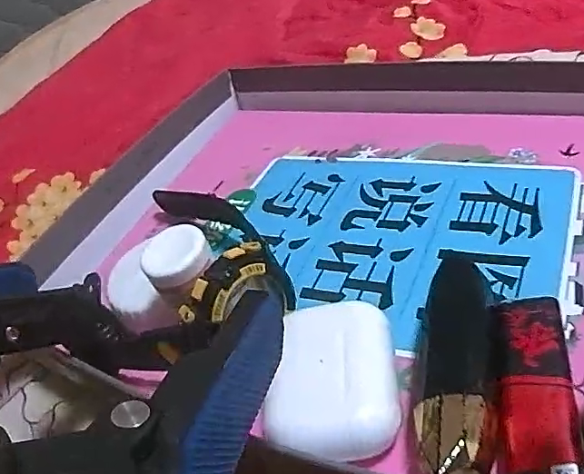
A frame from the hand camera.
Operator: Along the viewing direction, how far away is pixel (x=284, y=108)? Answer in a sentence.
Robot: The z-distance from the camera to pixel (x=284, y=108) is 36.5 cm.
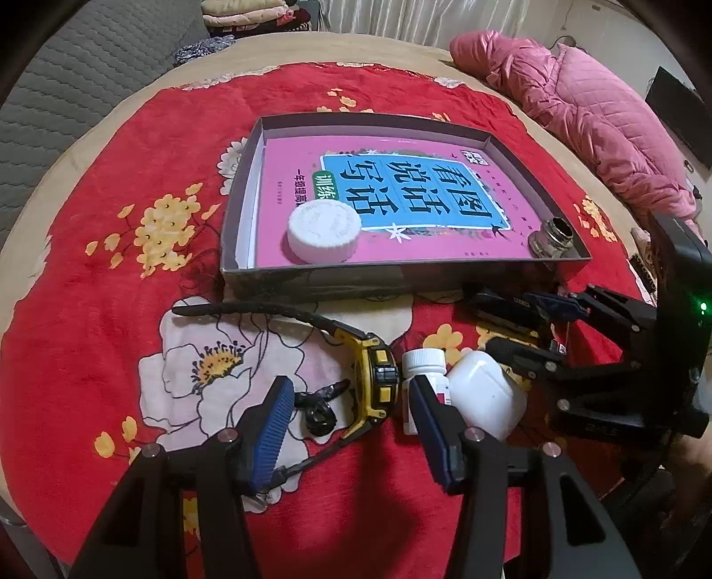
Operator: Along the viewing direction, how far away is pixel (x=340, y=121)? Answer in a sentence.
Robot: The z-distance from the camera to pixel (x=340, y=121) is 25.9 cm.
